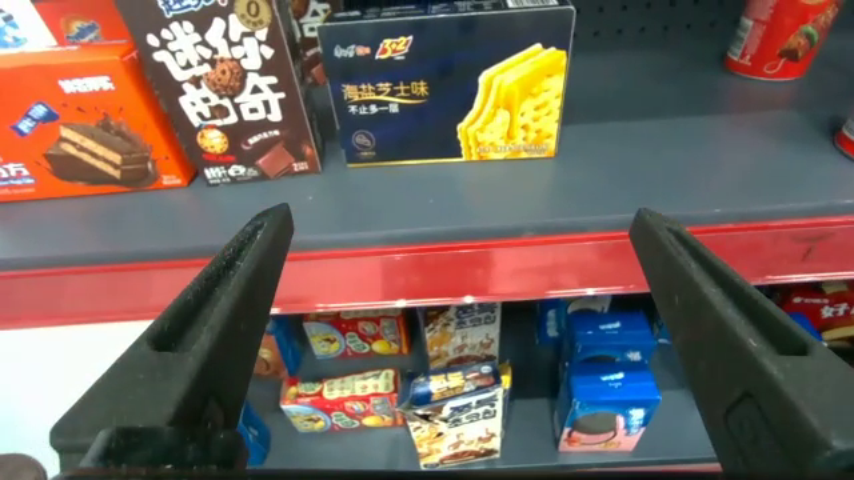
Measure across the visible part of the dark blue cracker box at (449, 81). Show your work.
Actual size ≈ 15.8 cm
Edges: (328, 87), (566, 77)
Size in the image = √((566 - 328)² + (87 - 77)²) = 238 px
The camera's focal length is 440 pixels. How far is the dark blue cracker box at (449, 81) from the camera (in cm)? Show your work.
Depth = focal length · actual size / size in the image = 440 · 15.8 / 238 = 29.2 cm
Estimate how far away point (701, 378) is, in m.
0.09
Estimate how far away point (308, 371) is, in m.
0.64
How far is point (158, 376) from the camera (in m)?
0.07
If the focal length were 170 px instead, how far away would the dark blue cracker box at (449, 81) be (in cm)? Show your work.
Depth = focal length · actual size / size in the image = 170 · 15.8 / 238 = 11.3 cm
